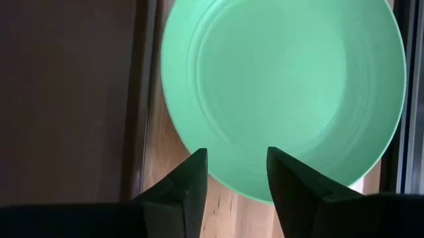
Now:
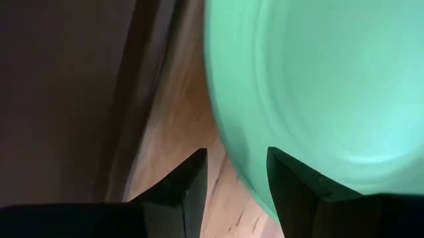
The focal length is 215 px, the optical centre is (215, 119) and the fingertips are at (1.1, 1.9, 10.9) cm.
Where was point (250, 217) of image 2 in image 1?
[226, 199]
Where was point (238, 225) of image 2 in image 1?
[219, 207]
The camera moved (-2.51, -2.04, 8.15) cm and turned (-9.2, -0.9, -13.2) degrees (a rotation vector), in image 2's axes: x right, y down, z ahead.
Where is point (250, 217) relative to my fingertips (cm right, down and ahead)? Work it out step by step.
Same point in image 1: (226, 199)
Lens distortion: small
Without the rotation = (226, 199) rotated by (9.2, 0.9, 13.2) degrees = (215, 163)
Shift in y = 163 - 217 = -54 px
Pixels from centre = 163 - 119 = 44 px
Depth = (focal length * move down - pixels from centre * move ahead) / shift = (215 * (-2.04) - 44 * 8.15) / (-54) = (-438.6 - 358.6) / (-54) = -797.2 / (-54) = 14.8 cm
Right of the camera = (x - centre x) * depth / focal length = (250 - 215) * 14.8 / 215 = 2.4 cm
Down from the camera = (y - centre y) * depth / focal length = (217 - 119) * 14.8 / 215 = 6.7 cm
Offset = (right, down, depth) - fingertips = (2.4, 6.7, 14.8) - (1.1, 1.9, 10.9) = (1.3, 4.8, 3.9) cm
Would the fingertips close on that exact spot? no
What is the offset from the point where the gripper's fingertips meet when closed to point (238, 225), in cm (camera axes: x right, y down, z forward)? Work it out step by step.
Same point in image 1: (219, 207)
Lens distortion: small
Without the rotation = (219, 207) rotated by (9.2, 0.9, 13.2) degrees = (207, 168)
Shift in y = 168 - 225 = -57 px
Pixels from centre = 168 - 119 = 49 px
Depth = (focal length * move down - pixels from centre * move ahead) / shift = (215 * (-2.04) - 49 * 8.15) / (-57) = (-438.6 - 399.35) / (-57) = -837.95 / (-57) = 14.7 cm
Right of the camera: about 1.5 cm
Down from the camera: about 7.4 cm
Offset = (right, down, depth) - fingertips = (1.5, 7.4, 14.7) - (1.1, 1.9, 10.9) = (0.4, 5.5, 3.8) cm
Would the fingertips close on that exact spot? no
